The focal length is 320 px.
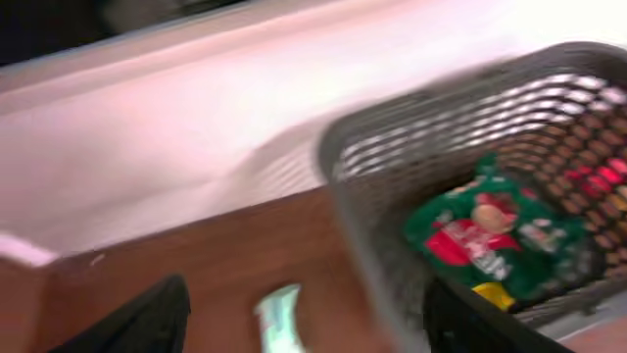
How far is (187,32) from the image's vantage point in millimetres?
395

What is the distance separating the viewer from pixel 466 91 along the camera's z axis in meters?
0.427

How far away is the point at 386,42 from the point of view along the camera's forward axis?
44.4 cm

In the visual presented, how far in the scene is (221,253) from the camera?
64.3 cm

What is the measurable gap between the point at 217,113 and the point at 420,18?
0.316 meters

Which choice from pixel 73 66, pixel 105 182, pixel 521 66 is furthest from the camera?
pixel 105 182

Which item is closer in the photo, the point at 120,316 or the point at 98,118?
the point at 120,316

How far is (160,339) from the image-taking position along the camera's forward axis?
0.254 feet

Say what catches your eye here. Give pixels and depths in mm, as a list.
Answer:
- container (393, 132): 447 mm
- packet (490, 235): 482 mm

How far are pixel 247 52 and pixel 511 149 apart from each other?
1.592ft

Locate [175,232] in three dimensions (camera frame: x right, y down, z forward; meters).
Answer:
(-0.300, 0.120, 0.686)

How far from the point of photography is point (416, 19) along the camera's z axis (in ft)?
1.396

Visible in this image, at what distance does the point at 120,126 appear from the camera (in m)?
0.454

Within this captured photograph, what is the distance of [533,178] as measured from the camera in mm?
582

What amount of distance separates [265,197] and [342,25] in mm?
389

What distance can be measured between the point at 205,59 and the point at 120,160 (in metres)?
0.231

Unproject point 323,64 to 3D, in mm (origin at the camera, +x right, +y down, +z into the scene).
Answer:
(13, -160, 450)
